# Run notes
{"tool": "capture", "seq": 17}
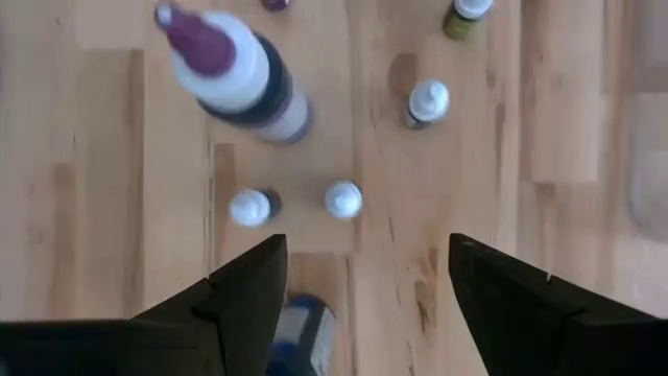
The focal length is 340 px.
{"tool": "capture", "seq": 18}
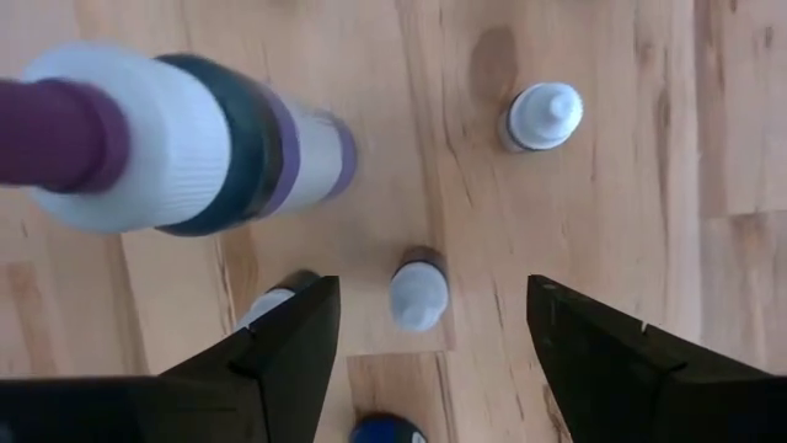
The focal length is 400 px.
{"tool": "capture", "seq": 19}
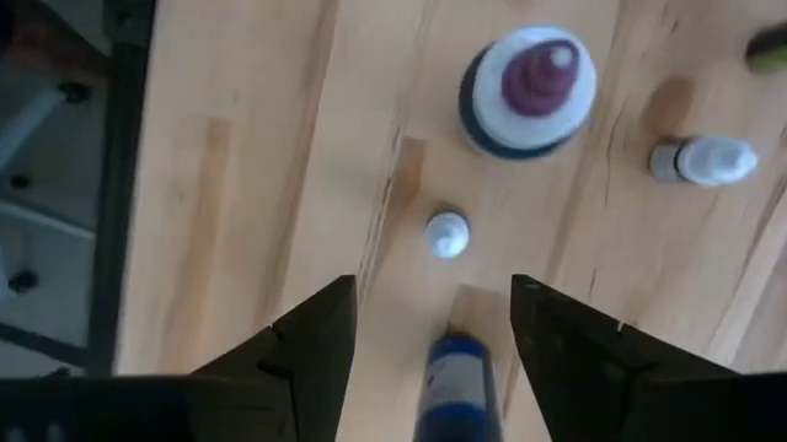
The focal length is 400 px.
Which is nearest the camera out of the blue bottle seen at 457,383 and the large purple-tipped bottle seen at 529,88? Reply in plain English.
Looking at the blue bottle seen at 457,383 and the large purple-tipped bottle seen at 529,88, what sits nearer the lens is the large purple-tipped bottle.
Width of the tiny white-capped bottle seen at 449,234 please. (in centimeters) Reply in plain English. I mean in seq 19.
The width across the tiny white-capped bottle seen at 449,234 works out to 1.8 cm.
